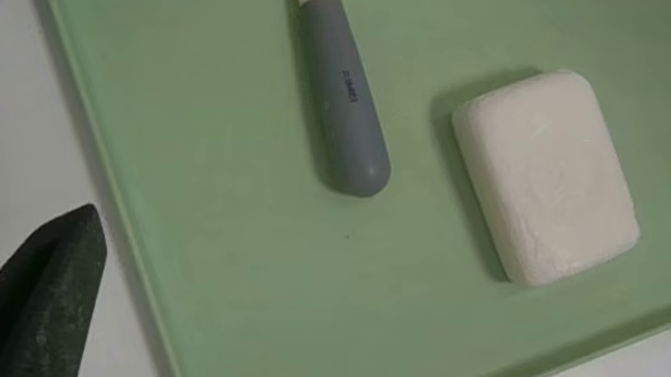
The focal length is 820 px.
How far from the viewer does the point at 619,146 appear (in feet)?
1.267

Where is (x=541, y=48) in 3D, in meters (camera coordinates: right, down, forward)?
(0.097, -0.065, 0.385)

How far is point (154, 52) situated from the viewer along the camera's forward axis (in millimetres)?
351

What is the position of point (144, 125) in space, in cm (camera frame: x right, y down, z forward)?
(-8.0, -2.6, 34.6)

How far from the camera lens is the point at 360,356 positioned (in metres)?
0.350

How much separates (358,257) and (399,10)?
113 mm

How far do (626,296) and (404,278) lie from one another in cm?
10.9

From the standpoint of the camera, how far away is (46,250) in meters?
0.109

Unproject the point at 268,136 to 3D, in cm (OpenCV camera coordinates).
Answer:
(-2.9, -2.2, 35.5)

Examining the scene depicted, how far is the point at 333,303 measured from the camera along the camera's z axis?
1.151 feet

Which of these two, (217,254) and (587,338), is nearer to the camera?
(217,254)

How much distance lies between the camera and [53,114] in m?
0.343

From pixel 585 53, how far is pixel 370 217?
0.132 m

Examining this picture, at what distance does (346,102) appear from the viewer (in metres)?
0.342

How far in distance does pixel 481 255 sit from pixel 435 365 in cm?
5.4

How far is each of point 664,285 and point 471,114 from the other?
129 mm

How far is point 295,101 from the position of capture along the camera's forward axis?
1.180 ft

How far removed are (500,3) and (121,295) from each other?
0.708 feet

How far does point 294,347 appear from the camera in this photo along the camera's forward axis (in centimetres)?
34.5
